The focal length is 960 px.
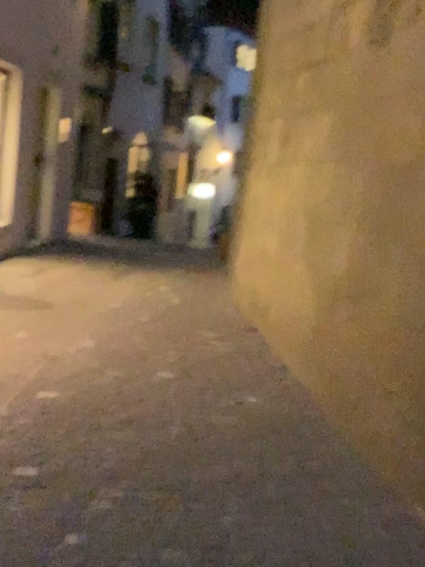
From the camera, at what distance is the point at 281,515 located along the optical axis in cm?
366

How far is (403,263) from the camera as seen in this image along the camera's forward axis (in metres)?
4.05

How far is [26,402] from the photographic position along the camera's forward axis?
4.97m

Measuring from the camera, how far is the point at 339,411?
4696 mm

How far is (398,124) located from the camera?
434 cm

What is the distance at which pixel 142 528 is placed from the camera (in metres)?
3.46

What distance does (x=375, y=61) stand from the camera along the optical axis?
190 inches
